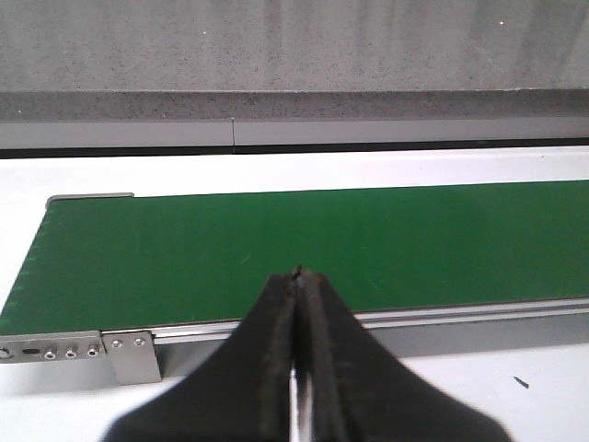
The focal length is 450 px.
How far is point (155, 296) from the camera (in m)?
0.350
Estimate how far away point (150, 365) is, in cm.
35.3
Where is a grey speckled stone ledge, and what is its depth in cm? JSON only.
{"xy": [109, 105], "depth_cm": 54.8}
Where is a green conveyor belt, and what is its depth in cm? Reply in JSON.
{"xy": [113, 262], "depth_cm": 37.4}
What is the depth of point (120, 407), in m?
0.353
